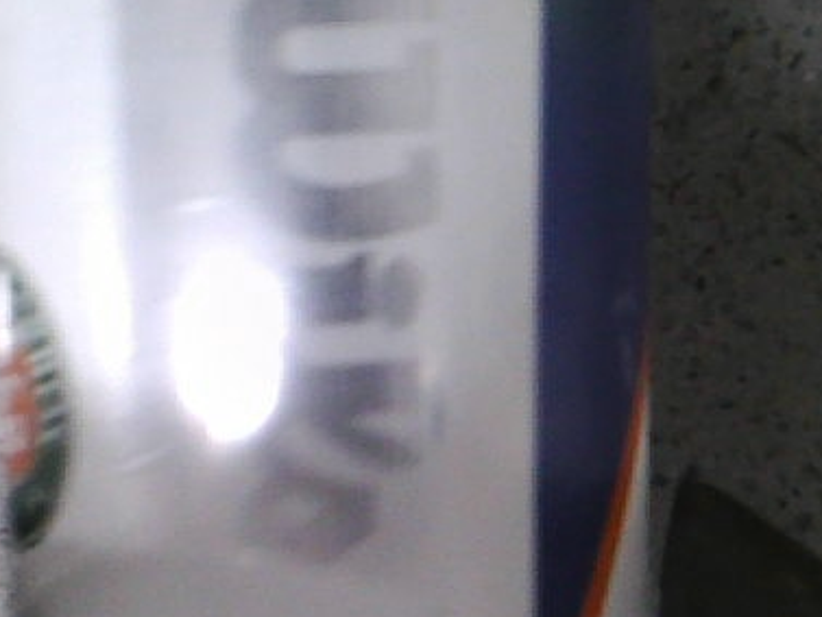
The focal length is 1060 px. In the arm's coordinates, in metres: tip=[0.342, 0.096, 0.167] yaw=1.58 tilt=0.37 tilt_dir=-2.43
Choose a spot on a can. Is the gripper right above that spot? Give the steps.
Can: pixel (310, 38)
Going straight down, the gripper lands at: (328, 577)
Offset right in the picture ~ 0.009 m
Offset up in the picture ~ 0.052 m
Picture right, in the arm's axes = (cos(yaw), sin(yaw)) = (cos(1.58), sin(1.58)) = (-0.009, 1.000)
Picture up, in the arm's axes = (-sin(yaw), cos(yaw)) = (-1.000, -0.009)
Move = offset right * picture right + offset up * picture up = 0.009 * (-0.009, 1.000) + 0.052 * (-1.000, -0.009) = (-0.052, 0.009) m
Target = tip + move = (0.342, 0.096) + (-0.052, 0.009) = (0.290, 0.105) m
Length of the move = sqrt((-0.052)**2 + 0.009**2) = 0.053 m
Lined up (within 0.02 m)? 0.053 >= 0.02, so no
